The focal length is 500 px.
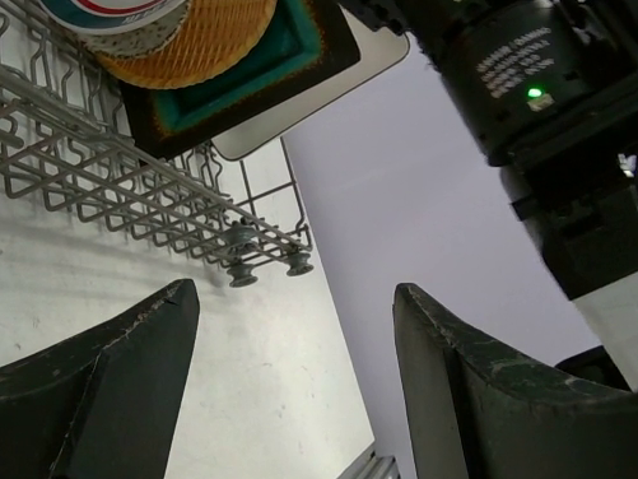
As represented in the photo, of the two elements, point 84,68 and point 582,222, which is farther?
point 84,68

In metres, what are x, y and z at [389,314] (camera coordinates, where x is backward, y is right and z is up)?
(-0.917, 0.128, -0.136)

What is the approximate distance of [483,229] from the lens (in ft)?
2.93

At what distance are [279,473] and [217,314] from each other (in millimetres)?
173

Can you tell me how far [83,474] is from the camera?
0.08 m

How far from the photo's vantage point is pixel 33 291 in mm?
296

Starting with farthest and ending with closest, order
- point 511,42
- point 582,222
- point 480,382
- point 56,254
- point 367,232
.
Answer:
point 367,232
point 56,254
point 582,222
point 511,42
point 480,382

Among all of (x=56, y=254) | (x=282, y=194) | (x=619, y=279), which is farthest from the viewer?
(x=282, y=194)

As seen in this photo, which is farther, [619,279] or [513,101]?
[619,279]

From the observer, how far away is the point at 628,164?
212 millimetres

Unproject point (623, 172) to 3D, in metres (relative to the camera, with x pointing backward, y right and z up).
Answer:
(-0.208, 0.127, 0.028)

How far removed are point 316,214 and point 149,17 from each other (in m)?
0.66

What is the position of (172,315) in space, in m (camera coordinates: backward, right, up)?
(-0.124, -0.037, -0.019)

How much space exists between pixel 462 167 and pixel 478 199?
66 millimetres

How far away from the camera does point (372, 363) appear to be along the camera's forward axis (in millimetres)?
912

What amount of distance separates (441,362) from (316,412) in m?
0.59

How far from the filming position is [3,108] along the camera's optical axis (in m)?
0.22

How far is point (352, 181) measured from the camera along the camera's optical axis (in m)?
0.97

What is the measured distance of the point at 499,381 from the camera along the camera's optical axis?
0.07 metres

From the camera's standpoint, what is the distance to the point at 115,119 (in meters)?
0.43

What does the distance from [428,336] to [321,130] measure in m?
0.94

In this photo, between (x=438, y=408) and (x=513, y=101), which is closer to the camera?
(x=438, y=408)

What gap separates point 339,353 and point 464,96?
26.22 inches
